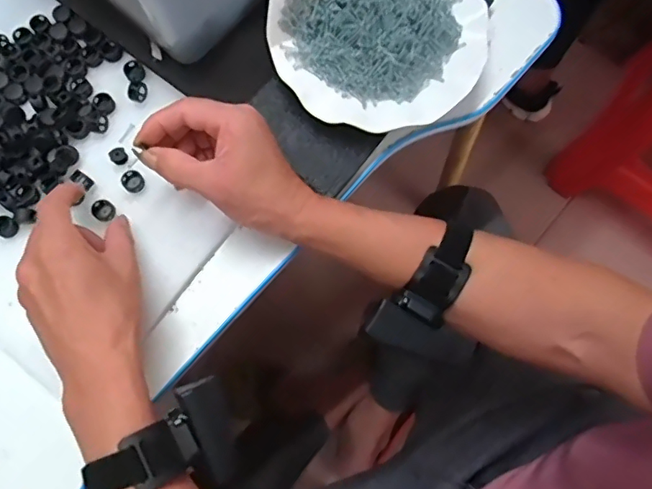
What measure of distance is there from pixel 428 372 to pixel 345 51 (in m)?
0.417

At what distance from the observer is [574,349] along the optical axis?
0.372 metres

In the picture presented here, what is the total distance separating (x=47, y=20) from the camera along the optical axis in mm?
475

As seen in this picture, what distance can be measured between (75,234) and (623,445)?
0.396m

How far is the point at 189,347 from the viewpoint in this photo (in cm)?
42.2

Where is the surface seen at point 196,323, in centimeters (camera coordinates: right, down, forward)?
(-10.5, 6.4, 43.1)

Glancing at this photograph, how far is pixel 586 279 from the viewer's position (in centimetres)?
37.6

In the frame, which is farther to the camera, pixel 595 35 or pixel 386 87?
pixel 595 35

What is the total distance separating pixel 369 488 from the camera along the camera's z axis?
0.549 meters

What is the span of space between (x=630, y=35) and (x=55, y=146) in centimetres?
124.9

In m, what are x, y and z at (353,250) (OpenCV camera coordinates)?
(0.021, 0.005, 0.407)

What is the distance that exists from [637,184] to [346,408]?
0.668 meters

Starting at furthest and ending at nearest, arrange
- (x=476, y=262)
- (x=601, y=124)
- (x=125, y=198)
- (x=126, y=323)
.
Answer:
(x=601, y=124)
(x=125, y=198)
(x=476, y=262)
(x=126, y=323)

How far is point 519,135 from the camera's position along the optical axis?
1192 millimetres

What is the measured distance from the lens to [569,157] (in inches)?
45.35

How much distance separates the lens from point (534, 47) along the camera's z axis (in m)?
0.496

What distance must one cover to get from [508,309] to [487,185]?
858 mm

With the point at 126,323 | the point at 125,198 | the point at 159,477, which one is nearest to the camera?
the point at 159,477

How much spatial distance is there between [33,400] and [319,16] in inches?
15.17

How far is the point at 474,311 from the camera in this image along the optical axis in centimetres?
39.7

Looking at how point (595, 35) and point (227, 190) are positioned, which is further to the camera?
point (595, 35)

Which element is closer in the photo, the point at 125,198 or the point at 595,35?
the point at 125,198

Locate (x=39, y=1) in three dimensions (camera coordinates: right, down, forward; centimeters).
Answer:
(-26.2, -22.2, 48.6)
